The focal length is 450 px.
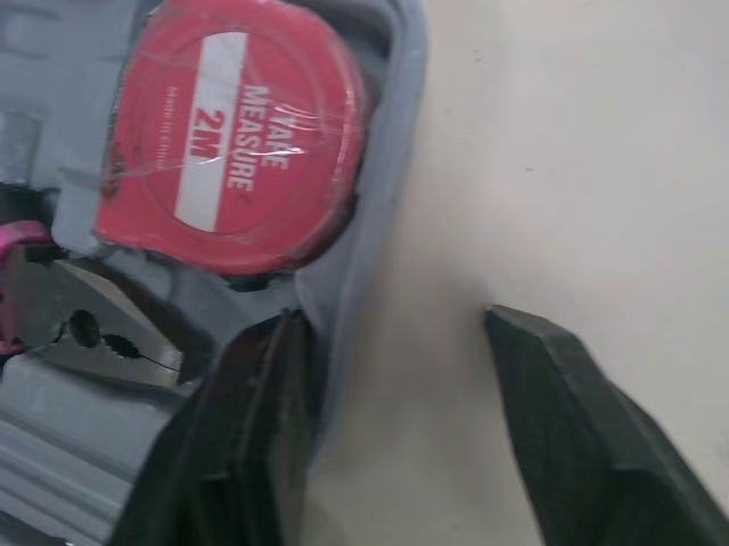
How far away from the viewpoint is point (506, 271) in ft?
0.309

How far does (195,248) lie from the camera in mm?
88

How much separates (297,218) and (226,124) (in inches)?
0.90

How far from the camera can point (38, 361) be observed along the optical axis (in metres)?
0.110

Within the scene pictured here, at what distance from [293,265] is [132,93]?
1.90 inches

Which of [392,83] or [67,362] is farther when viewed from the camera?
[67,362]

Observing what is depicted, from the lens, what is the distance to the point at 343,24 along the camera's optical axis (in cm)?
9.2

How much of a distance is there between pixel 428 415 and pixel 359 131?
0.198 feet

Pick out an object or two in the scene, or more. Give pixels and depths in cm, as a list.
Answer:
- tape measure (239, 148): 8.3 cm

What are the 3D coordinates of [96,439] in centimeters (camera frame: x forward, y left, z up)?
(10.6, 6.5, -3.9)

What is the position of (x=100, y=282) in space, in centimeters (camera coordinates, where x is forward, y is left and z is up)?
(10.1, 6.1, -0.1)

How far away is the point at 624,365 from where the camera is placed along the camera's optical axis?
0.085 metres

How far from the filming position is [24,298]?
10.7 centimetres

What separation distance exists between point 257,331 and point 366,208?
31mm

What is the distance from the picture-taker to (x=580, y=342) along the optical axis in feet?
0.264

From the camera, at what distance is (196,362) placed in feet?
0.327
